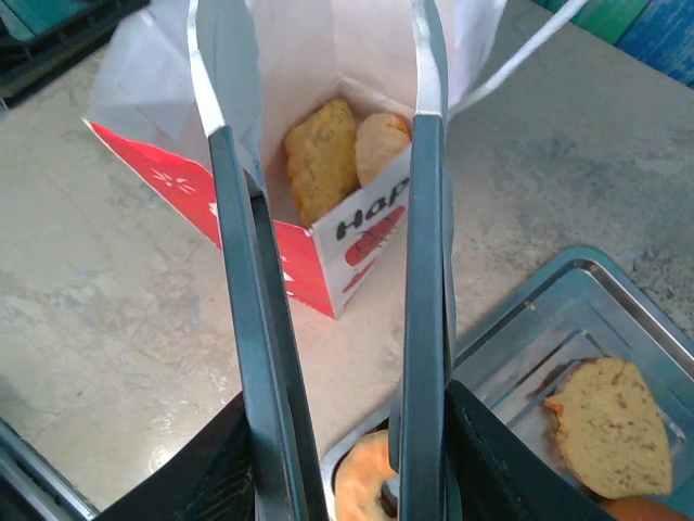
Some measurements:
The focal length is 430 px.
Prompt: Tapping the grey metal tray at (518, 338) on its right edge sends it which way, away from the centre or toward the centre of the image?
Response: toward the centre

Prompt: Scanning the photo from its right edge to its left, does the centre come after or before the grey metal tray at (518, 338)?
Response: after

